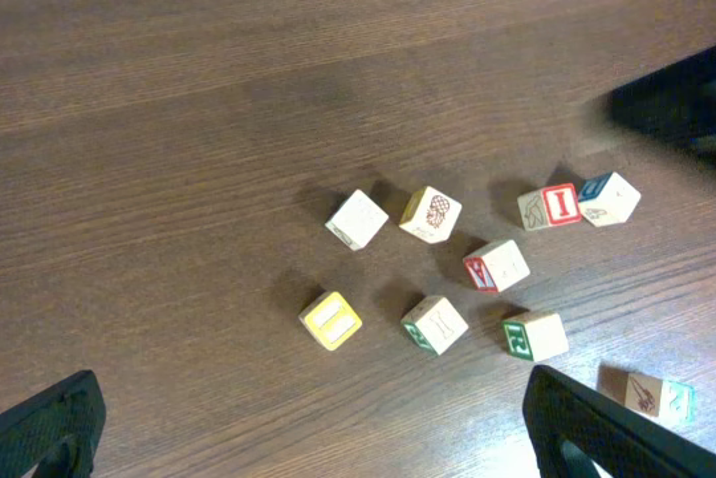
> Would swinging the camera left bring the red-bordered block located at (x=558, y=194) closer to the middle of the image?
No.
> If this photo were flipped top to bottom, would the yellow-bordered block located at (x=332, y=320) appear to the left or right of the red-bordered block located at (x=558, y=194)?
Left.
